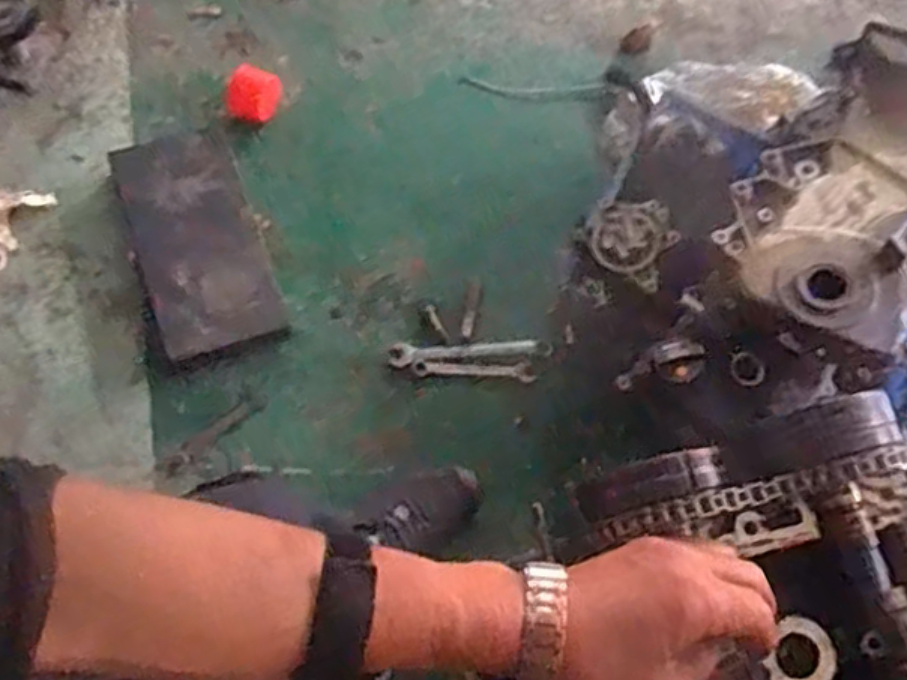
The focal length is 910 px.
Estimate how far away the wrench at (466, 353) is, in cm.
115.6
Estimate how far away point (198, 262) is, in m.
1.146
